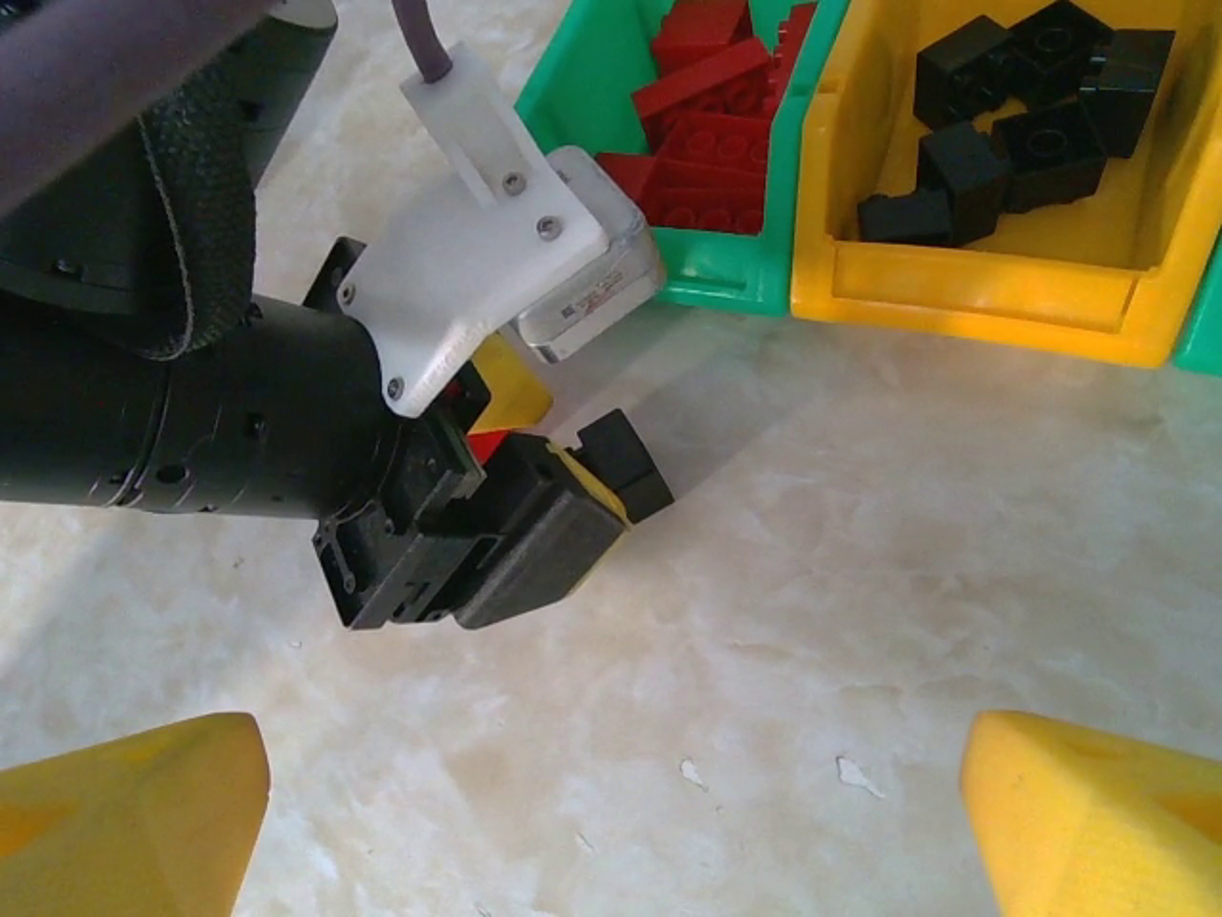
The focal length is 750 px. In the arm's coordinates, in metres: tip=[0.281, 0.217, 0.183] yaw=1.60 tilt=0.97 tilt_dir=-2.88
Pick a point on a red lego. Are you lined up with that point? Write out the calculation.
Red lego: at (728, 85)
Where the gripper would land if lowered straight down: (787, 813)
Offset right in the image ≈ 0.013 m (measured in the arm's xy plane; from this camera angle, the point appears left of the landing spot)
Offset up in the image ≈ 0.300 m
Image right, in the arm's axes = (cos(yaw), sin(yaw)) = (cos(1.60), sin(1.60)) = (-0.029, 1.000)
Image up, in the arm's axes = (-sin(yaw), cos(yaw)) = (-1.000, -0.029)
Move = offset right · image right + offset up · image up = 0.013 · (-0.029, 1.000) + 0.300 · (-1.000, -0.029) = (-0.300, 0.004) m
Goal = tip + move = (0.281, 0.217) + (-0.300, 0.004) = (-0.019, 0.221) m
Length of the move = √((-0.300)² + 0.004²) = 0.300 m
Lined up (within 0.02 m)? 0.300 ≥ 0.02, so no
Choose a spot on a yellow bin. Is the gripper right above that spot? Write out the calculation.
Yellow bin: at (1096, 276)
Where the gripper would land if lowered straight down: (787, 813)
Offset right in the image ≈ 0.117 m
Offset up in the image ≈ 0.146 m
Image right, in the arm's axes = (cos(yaw), sin(yaw)) = (cos(1.60), sin(1.60)) = (-0.029, 1.000)
Image up, in the arm's axes = (-sin(yaw), cos(yaw)) = (-1.000, -0.029)
Move = offset right · image right + offset up · image up = 0.117 · (-0.029, 1.000) + 0.146 · (-1.000, -0.029) = (-0.149, 0.113) m
Goal = tip + move = (0.281, 0.217) + (-0.149, 0.113) = (0.132, 0.330) m
Length of the move = √((-0.149)² + 0.113²) = 0.187 m
Lined up (within 0.02 m)? 0.187 ≥ 0.02, so no
